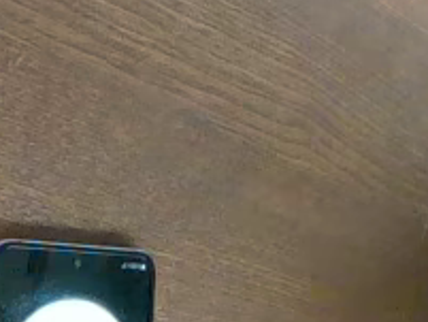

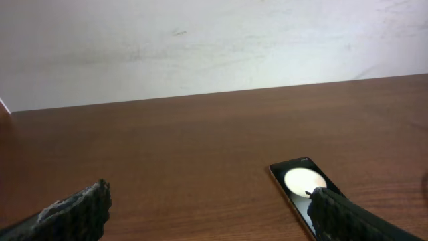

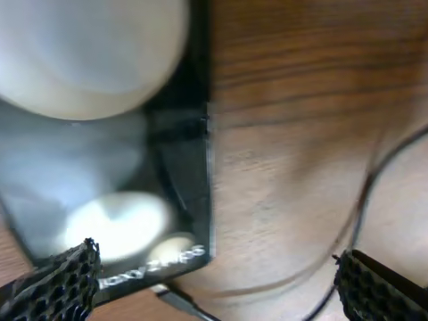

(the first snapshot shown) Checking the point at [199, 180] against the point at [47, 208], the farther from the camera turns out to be the point at [199, 180].
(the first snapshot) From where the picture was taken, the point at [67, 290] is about 24.4 centimetres away.
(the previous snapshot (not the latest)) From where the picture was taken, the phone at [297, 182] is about 31.3 centimetres away.
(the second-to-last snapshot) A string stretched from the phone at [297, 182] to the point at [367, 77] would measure 51.3 centimetres.
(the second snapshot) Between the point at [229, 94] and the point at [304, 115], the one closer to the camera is the point at [304, 115].
